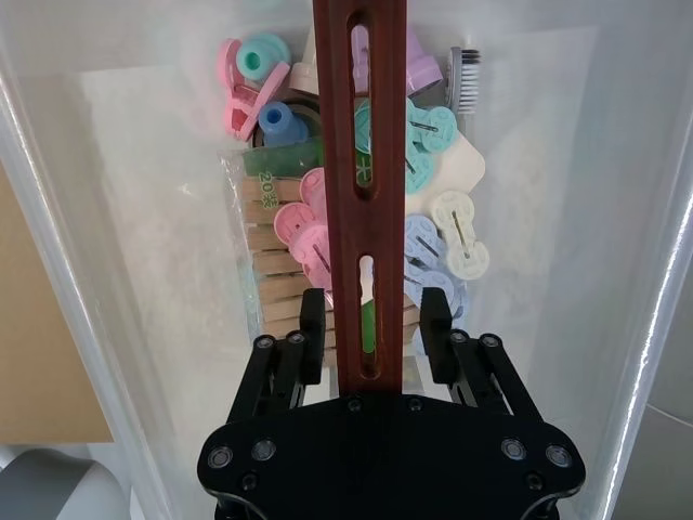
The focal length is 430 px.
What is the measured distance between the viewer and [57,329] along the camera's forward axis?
0.363m

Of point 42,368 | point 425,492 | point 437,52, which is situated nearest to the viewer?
point 425,492

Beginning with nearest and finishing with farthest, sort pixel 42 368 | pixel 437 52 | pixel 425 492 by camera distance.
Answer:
pixel 425 492 → pixel 437 52 → pixel 42 368

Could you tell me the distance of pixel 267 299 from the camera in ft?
0.856

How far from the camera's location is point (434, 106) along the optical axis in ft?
0.763

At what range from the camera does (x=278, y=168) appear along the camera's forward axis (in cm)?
24.3

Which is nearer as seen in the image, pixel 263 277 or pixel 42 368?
pixel 263 277

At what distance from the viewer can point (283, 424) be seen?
117 mm

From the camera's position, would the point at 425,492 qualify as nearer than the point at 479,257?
Yes

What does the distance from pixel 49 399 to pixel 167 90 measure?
0.323 metres

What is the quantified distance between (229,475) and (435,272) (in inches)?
6.96

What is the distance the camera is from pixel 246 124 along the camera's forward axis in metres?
0.241

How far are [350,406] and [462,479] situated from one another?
3.6cm

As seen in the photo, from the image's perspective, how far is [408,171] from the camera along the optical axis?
23.7 cm

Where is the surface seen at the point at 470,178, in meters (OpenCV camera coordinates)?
(0.076, -0.050, 0.256)

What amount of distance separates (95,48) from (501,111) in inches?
9.44

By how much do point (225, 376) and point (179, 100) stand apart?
221mm

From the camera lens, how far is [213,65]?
0.781ft

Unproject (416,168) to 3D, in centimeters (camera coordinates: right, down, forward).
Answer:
(4.0, -5.2, 23.9)

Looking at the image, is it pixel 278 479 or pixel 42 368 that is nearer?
pixel 278 479

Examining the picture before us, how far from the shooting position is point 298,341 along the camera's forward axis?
15.4cm

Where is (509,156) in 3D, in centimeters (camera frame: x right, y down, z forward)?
(10.4, -6.6, 26.7)
